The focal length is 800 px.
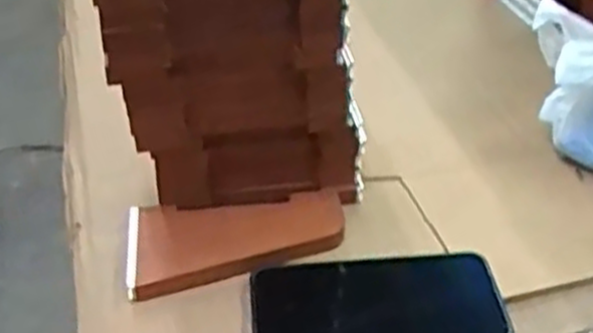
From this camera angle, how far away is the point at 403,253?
57.6 centimetres

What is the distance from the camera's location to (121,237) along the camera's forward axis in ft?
1.945

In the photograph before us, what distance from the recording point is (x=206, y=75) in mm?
511

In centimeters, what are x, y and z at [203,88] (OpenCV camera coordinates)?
(-6.1, -5.1, 52.2)

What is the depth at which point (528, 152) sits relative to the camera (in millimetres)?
703

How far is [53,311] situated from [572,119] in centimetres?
101.8

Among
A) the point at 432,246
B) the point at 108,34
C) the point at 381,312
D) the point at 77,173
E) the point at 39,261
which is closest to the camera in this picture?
the point at 108,34

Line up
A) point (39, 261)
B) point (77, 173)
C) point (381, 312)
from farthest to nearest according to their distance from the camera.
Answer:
point (39, 261) → point (77, 173) → point (381, 312)

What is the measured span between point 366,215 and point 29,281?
3.307 ft

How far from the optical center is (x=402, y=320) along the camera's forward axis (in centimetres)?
52.6

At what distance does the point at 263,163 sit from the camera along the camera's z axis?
0.597 m

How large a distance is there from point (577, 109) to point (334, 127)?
21.8 cm

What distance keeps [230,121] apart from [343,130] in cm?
8.4

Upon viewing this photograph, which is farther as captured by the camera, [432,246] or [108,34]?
[432,246]

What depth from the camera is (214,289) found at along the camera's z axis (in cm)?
55.2

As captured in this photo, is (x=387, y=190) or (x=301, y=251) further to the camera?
(x=387, y=190)

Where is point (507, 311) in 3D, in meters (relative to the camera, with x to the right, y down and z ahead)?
(0.138, 0.094, 0.531)

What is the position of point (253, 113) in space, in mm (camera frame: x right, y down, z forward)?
(-30, -37, 553)

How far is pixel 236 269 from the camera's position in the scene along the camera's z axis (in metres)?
0.558

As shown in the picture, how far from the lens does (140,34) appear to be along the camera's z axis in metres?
0.471

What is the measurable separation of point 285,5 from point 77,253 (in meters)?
0.233

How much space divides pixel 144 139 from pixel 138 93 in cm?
4.3

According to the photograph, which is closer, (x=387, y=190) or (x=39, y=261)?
(x=387, y=190)
